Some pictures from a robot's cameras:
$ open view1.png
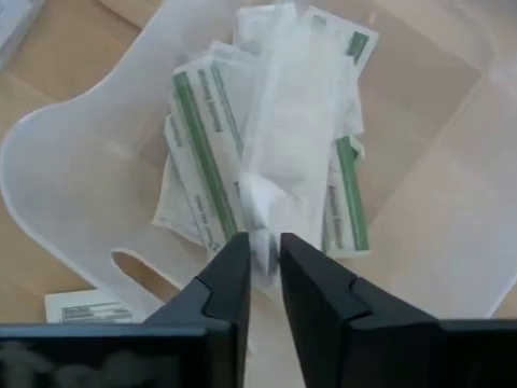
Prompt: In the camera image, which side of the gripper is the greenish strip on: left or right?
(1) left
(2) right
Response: (2) right

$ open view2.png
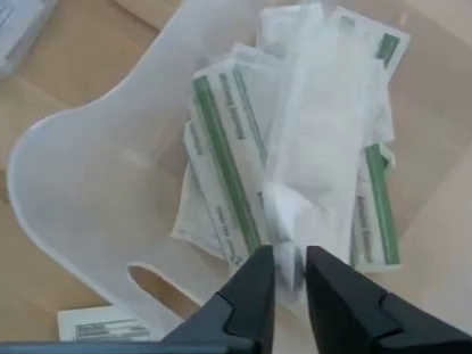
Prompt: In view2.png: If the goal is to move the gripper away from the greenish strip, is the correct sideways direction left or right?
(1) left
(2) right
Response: (1) left

